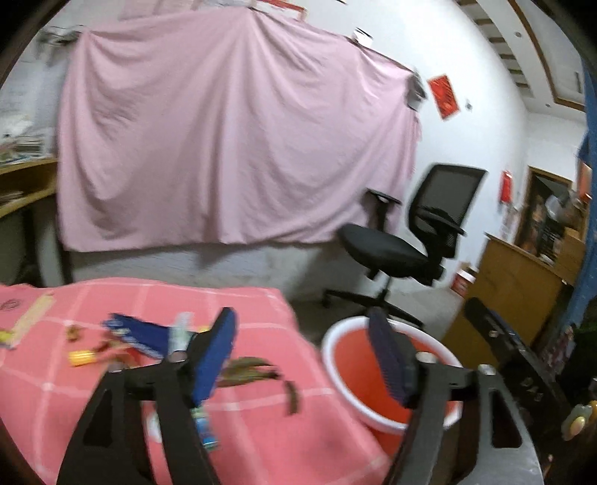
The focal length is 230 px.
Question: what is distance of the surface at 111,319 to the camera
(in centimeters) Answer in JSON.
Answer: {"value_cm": 18.5}

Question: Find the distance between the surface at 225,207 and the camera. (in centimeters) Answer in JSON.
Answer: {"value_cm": 90.7}

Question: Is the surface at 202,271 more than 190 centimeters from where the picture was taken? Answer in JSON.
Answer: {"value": false}

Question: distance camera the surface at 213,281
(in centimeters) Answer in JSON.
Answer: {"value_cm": 108.6}

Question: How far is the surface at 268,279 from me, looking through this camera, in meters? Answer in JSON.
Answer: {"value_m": 1.196}

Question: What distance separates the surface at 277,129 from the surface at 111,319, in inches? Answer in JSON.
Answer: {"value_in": 36.9}

